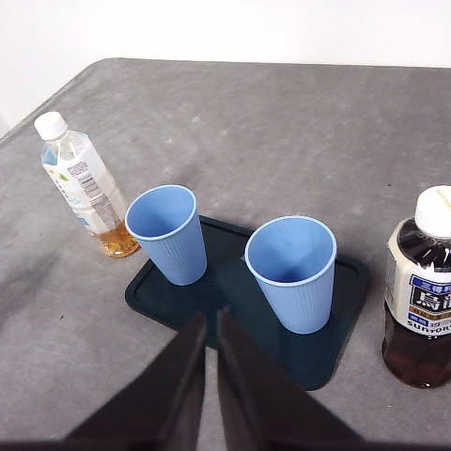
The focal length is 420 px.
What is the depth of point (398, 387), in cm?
38.9
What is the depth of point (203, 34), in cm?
87.7
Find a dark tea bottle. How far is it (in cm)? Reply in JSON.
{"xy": [439, 256], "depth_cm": 26.8}
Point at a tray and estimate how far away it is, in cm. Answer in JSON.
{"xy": [309, 357], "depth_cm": 42.2}
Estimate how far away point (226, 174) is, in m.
0.649
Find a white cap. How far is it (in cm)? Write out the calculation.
Location: (443, 211)
Edge pixels: (439, 236), (447, 186)
Size in pixels = √((447 - 439)² + (236 - 186)²) = 51 px
Physical size ≈ 3.1 cm
Distance = focal length × physical size / size in pixels = 420 × 3.1 / 51 = 25.5 cm
